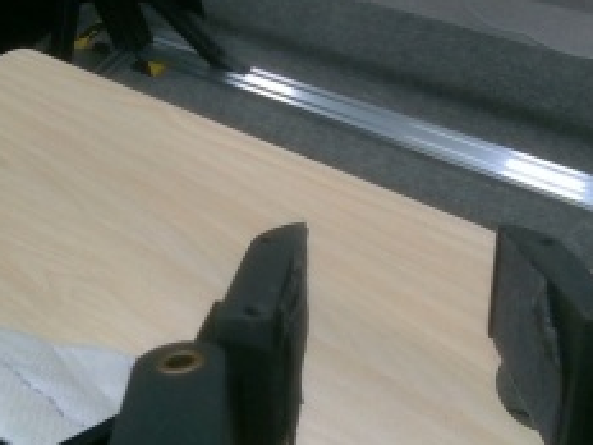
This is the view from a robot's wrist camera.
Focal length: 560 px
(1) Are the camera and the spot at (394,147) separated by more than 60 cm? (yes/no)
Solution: yes
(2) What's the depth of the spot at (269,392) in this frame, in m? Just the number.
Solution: 0.073
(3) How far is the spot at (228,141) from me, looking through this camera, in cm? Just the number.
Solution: 44.0
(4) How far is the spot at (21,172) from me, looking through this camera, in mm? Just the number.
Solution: 451
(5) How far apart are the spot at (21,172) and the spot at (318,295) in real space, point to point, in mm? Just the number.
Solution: 262
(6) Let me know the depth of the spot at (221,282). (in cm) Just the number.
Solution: 36.4
